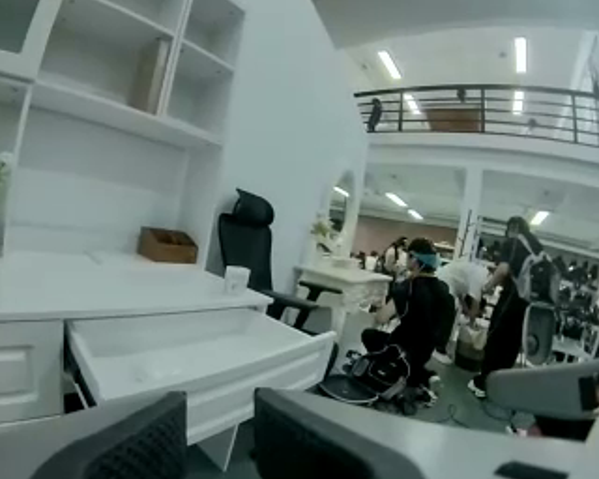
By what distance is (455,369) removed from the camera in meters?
2.68

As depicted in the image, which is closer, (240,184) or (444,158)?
(240,184)

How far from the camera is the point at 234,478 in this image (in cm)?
84.0

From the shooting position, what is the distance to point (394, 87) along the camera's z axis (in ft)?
14.61

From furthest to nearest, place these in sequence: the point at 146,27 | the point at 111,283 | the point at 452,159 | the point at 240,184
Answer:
the point at 452,159 > the point at 240,184 > the point at 146,27 > the point at 111,283

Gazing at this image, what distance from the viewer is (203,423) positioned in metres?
0.38

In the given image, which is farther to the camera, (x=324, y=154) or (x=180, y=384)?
(x=324, y=154)

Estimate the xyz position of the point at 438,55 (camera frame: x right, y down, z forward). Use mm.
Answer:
(2229, -2755, 3935)

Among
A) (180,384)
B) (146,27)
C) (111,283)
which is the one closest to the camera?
(180,384)

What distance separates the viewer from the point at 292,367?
574 mm

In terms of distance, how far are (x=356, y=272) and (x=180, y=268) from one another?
5.261ft

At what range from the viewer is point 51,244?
73.0cm

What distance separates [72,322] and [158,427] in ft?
1.63

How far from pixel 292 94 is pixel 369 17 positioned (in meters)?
3.01

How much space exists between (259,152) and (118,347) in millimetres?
1268

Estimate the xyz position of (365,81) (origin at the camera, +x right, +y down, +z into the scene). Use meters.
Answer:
(1.219, -2.667, 4.652)

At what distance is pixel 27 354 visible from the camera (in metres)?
0.31

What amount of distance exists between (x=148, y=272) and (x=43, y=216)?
439 mm

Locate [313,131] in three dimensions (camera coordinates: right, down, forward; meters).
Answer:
(0.114, -0.738, 1.935)

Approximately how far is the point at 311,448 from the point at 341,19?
479.4 cm

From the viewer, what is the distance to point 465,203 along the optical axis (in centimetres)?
382.7

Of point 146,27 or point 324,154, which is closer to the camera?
point 146,27

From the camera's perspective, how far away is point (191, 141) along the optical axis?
100.4cm
